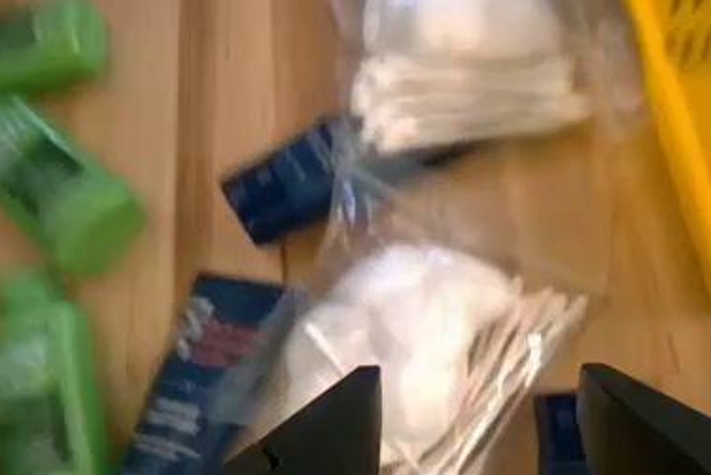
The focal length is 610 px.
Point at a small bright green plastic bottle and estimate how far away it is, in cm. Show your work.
Position in the image: (72, 205)
Edges: (1, 206), (68, 142)
Size in pixels = sqrt((68 - 1)^2 + (206 - 142)^2) = 93 px
Actual size: about 3.5 cm
Distance from the camera = focal length * actual size / size in pixels = 610 * 3.5 / 93 = 23.0 cm
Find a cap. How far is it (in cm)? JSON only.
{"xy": [27, 288], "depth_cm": 21.7}
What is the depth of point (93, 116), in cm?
26.5
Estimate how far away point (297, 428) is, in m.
0.078
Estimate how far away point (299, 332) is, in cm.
18.9
